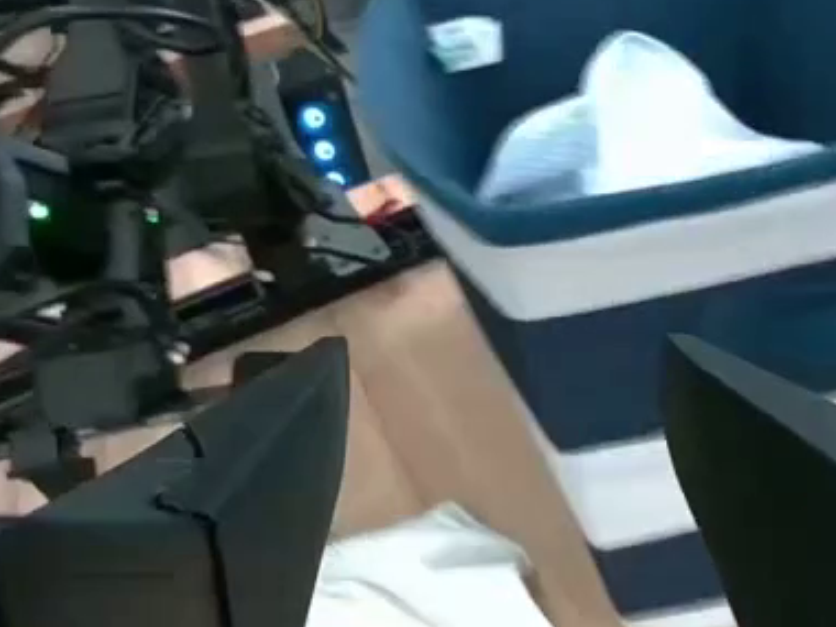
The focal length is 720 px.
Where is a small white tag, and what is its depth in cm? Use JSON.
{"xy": [467, 40], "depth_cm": 49.1}
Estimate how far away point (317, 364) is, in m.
0.09
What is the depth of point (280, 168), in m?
0.56
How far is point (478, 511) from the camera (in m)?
0.41
